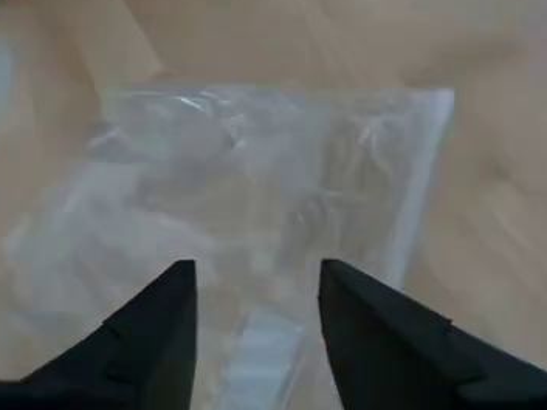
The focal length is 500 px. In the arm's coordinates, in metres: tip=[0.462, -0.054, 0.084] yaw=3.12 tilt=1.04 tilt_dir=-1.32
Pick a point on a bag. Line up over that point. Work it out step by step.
Bag: at (251, 194)
Where the gripper would land: (341, 377)
Gap right in the image ≈ -0.027 m
Gap up in the image ≈ 0.081 m
Image right, in the arm's axes = (cos(yaw), sin(yaw)) = (cos(3.12), sin(3.12)) = (-1.000, 0.022)
Image up, in the arm's axes = (-sin(yaw), cos(yaw)) = (-0.022, -1.000)
Move = gap right × image right + gap up × image up = -0.027 × (-1.000, 0.022) + 0.081 × (-0.022, -1.000) = (0.025, -0.082) m
New position = tip + move = (0.462, -0.054) + (0.025, -0.082) = (0.487, -0.136) m
Distance to move = √(0.025² + (-0.082)²) = 0.086 m
Lined up to begin with (within 0.02 m)? 0.086 ≥ 0.02, so no
